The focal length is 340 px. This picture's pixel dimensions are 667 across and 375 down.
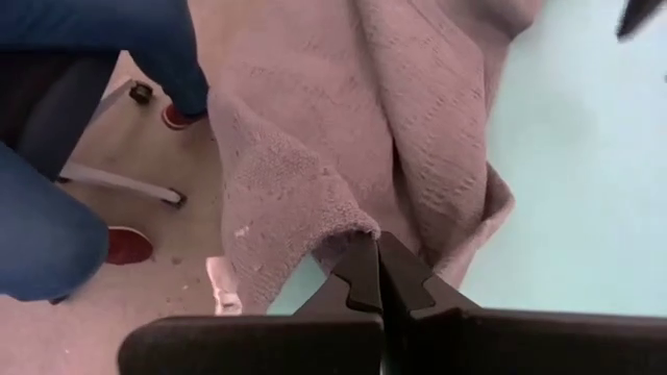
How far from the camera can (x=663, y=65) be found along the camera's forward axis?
0.39m

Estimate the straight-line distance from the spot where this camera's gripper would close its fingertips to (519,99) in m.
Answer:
0.30

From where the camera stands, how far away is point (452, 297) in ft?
0.21

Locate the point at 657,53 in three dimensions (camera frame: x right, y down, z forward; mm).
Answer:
(382, -159, 394)

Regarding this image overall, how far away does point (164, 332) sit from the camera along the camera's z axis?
0.03m

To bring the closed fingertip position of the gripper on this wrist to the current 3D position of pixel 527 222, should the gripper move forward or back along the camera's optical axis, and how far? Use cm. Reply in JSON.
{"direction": "forward", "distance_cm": 18.7}

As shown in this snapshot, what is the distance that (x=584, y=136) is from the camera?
0.34m

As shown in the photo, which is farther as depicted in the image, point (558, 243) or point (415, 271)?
point (558, 243)

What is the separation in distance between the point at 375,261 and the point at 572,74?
0.40 m

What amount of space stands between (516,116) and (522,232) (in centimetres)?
11.6

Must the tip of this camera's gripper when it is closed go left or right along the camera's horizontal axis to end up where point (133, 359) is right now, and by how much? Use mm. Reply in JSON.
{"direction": "left", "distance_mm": 31}

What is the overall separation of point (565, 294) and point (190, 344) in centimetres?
33.2

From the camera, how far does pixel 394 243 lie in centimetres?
9.5

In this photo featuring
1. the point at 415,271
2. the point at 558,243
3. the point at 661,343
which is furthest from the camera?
the point at 558,243

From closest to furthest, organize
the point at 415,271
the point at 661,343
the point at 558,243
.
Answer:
the point at 661,343
the point at 415,271
the point at 558,243

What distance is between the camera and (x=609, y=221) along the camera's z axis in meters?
0.31

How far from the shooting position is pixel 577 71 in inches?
14.16

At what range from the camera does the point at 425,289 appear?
0.220 ft

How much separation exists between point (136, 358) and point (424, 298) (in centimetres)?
4.8

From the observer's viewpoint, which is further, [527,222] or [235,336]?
[527,222]

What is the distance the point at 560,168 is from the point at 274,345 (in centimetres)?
36.4

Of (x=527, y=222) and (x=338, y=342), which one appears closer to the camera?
(x=338, y=342)

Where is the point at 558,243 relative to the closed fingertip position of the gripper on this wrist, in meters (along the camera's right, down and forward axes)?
(0.188, 0.030, 0.185)

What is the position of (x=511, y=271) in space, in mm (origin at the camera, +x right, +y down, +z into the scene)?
(149, 69, 280)

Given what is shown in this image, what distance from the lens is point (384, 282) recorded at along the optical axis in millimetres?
80

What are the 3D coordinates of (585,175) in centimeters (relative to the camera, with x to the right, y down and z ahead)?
(24.3, -1.3, 32.1)

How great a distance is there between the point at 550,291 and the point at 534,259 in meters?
0.03
